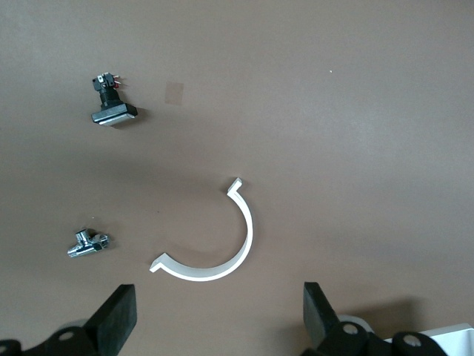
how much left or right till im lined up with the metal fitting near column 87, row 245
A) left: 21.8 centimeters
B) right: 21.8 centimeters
A
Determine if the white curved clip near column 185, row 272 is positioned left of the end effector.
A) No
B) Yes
B
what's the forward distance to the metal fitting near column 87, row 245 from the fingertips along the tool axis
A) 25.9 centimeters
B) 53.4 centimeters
A
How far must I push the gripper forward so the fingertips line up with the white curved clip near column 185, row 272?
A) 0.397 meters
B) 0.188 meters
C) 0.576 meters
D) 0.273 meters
D
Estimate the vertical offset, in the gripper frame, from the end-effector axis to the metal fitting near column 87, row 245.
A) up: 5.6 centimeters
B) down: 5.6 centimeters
B
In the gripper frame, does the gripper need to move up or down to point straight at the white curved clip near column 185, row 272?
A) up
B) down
B
